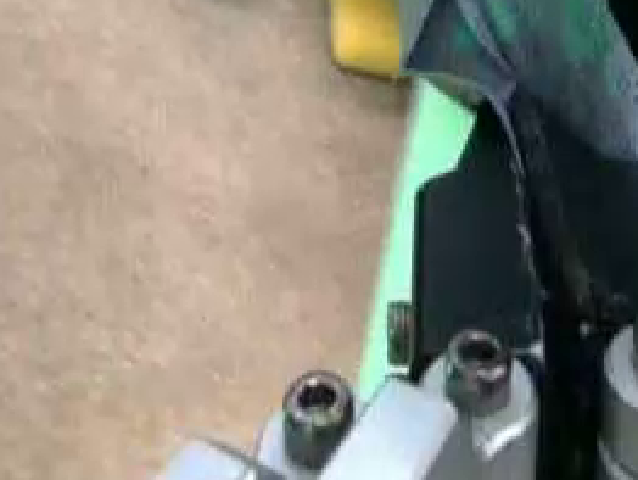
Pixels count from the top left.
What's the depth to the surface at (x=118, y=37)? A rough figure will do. 558 mm
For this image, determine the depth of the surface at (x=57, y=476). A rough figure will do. 410 mm
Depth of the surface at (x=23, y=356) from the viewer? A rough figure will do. 432 mm
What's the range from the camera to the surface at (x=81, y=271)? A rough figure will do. 466 mm
